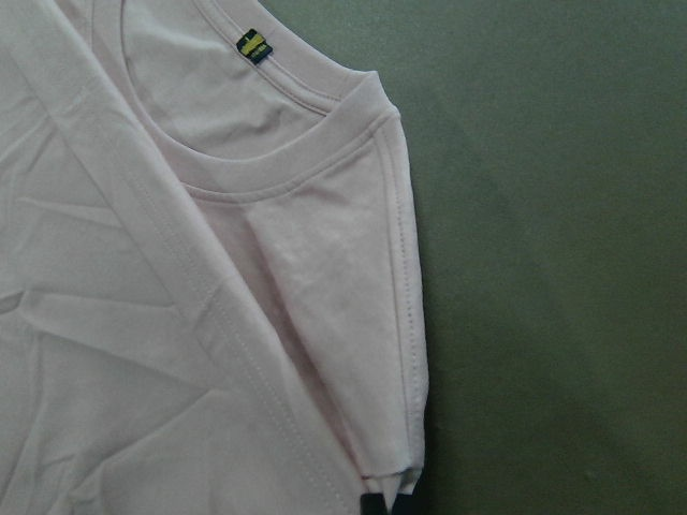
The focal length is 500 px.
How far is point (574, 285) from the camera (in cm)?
19.6
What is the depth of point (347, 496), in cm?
17.0
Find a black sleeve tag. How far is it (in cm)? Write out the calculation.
Pixel: (251, 45)
Opposite edges: (245, 56), (263, 37)
Apparent span = √((263 − 245)² + (56 − 37)²) = 26 px
Actual span ≈ 1.3 cm
Depth = focal length × actual span / apparent span = 500 × 1.3 / 26 = 25.0 cm
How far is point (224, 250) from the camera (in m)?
0.22
